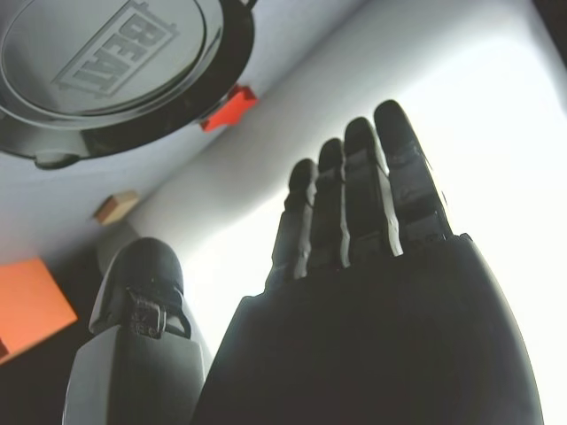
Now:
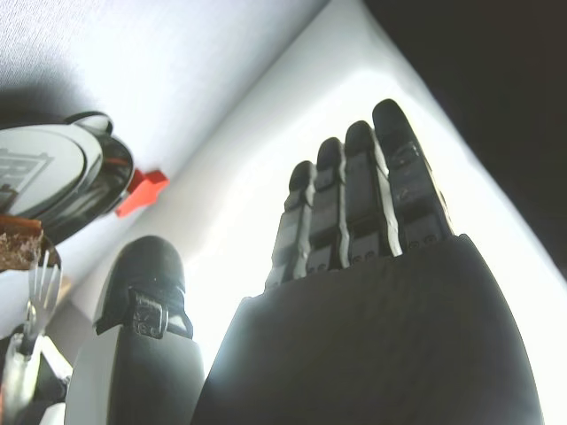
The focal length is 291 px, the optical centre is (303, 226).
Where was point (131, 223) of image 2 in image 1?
[202, 147]
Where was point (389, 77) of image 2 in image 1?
[518, 11]
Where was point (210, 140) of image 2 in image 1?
[302, 63]
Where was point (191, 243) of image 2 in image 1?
[259, 175]
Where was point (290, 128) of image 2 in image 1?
[393, 58]
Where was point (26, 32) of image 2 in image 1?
out of view
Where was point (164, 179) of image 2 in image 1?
[252, 97]
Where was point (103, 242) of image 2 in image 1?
[175, 161]
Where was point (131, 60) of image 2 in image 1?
out of view
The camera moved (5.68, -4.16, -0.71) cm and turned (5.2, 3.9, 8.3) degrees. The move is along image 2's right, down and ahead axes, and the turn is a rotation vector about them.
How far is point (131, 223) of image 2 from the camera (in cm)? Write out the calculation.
Same point in image 1: (202, 147)
Lens distortion: small
With the camera's turn undone = (202, 147) rotated by (-5.2, -3.9, -8.3) degrees = (173, 190)
Disparity in x = 173 - 131 = 42 px
Pixels from centre = 173 - 303 = -130 px
Depth = (focal length * move right - pixels from centre * move ahead) / disparity = (291 * 5.68 - (-130) * (-0.71)) / 42 = (1652.88 - 92.3) / 42 = 1560.58 / 42 = 37.2 cm
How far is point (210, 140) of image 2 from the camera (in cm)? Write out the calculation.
Same point in image 1: (302, 63)
Lens distortion: small
With the camera's turn undone = (302, 63) rotated by (-5.2, -3.9, -8.3) degrees = (262, 98)
Disparity in x = 262 - 210 = 52 px
Pixels from centre = 262 - 303 = -41 px
Depth = (focal length * move right - pixels from centre * move ahead) / disparity = (291 * 5.68 - (-41) * (-0.71)) / 52 = (1652.88 - 29.11) / 52 = 1623.77 / 52 = 31.2 cm
